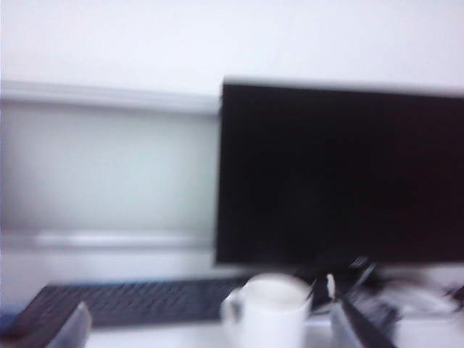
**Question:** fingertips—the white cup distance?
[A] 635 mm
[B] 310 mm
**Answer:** [B] 310 mm

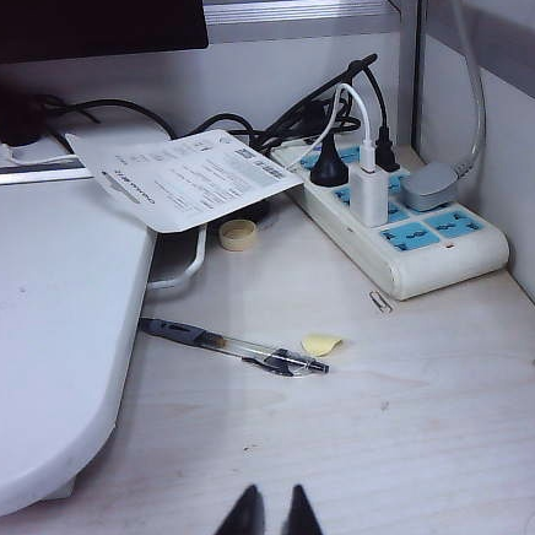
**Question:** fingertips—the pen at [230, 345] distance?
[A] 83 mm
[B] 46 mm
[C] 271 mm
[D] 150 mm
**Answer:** [C] 271 mm

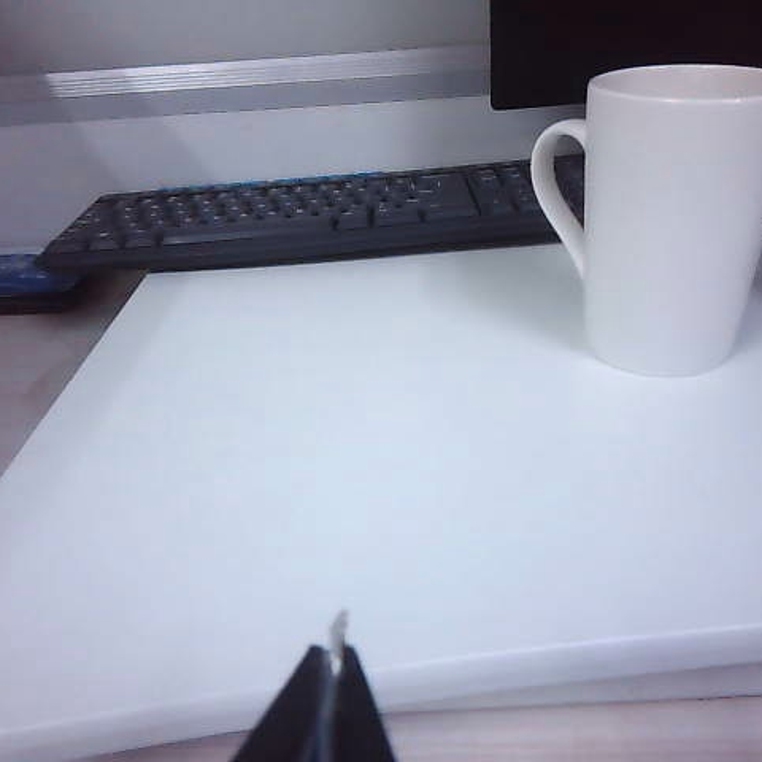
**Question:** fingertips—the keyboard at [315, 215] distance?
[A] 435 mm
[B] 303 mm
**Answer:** [A] 435 mm

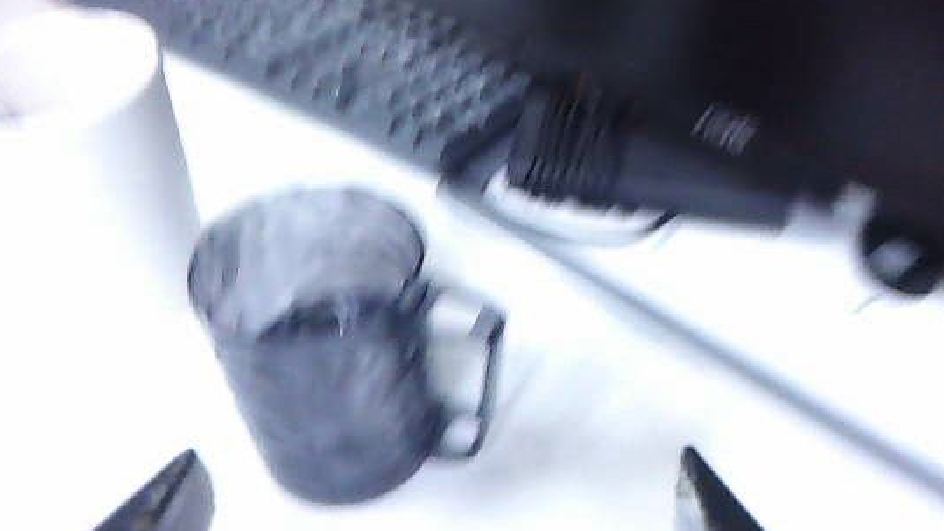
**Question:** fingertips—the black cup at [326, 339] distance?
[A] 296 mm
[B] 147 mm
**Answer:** [B] 147 mm

